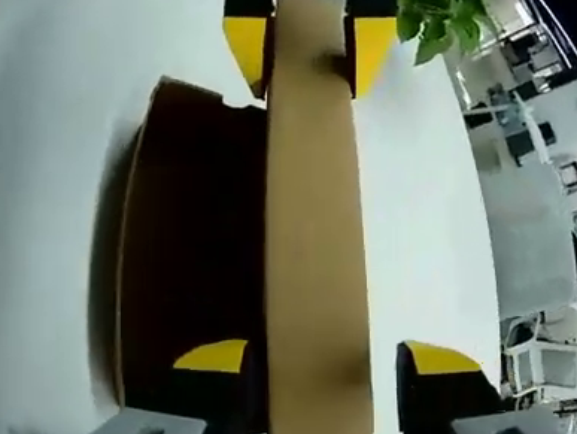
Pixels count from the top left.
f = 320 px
[request] Give me the direct distance from the spot at [442, 108] to the spot at [167, 194]. Measure in cm. Roughly is fine.
[reply] In the real scene, the spot at [442, 108] and the spot at [167, 194] are separated by 80 centimetres, point to point.
[request] Less than 150 centimetres between the lens and the spot at [492, 336]?
[reply] Yes
[request] Is the spot at [328, 57] less than 7 centimetres out from the lens?
[reply] No
[request] whats closer to the camera the spot at [167, 194] or the spot at [442, 108]
[reply] Of the two, the spot at [167, 194] and the spot at [442, 108], the one nearest the camera is the spot at [167, 194].
[request] Work out how far the spot at [325, 309] is from the spot at [246, 29]. Measure in cm. Roughly is fine.
[reply] The actual distance between the spot at [325, 309] and the spot at [246, 29] is close to 12 centimetres.
